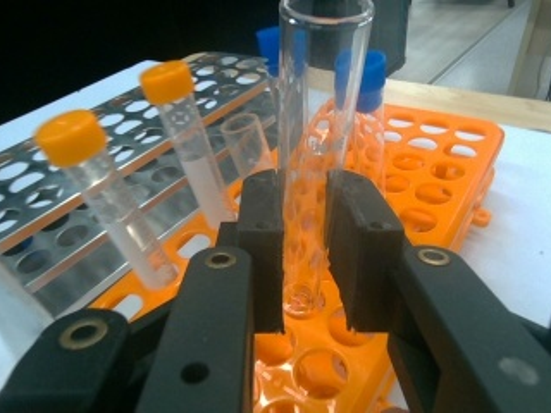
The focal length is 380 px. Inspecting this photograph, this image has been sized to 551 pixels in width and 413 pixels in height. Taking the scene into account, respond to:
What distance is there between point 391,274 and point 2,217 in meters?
0.199

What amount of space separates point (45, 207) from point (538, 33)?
1.517 metres

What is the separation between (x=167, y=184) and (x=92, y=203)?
0.106 m

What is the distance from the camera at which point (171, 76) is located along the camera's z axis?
0.149 metres

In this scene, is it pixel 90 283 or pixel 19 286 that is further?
pixel 90 283

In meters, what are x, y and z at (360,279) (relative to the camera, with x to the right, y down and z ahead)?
(0.018, 0.016, 0.079)

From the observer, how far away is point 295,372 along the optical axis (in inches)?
5.26

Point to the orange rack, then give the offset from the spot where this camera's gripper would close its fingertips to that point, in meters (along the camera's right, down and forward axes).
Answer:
[438, 162], offset (0.085, -0.032, 0.102)

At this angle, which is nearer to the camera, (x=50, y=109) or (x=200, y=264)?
(x=200, y=264)

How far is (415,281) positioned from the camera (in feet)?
0.223

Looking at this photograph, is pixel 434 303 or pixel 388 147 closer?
pixel 434 303

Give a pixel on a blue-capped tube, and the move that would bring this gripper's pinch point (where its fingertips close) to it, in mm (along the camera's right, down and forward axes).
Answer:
(369, 95), offset (27, -49, 31)

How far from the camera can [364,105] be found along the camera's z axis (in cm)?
14.7

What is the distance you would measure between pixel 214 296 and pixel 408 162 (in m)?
0.189

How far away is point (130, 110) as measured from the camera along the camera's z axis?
0.269 metres

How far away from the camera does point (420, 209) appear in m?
0.187

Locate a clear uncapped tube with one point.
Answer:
(317, 129)

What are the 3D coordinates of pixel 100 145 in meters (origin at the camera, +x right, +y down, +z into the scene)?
(-0.061, -0.021, 0.130)

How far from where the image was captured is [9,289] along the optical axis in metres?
0.189

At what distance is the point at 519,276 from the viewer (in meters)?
0.207
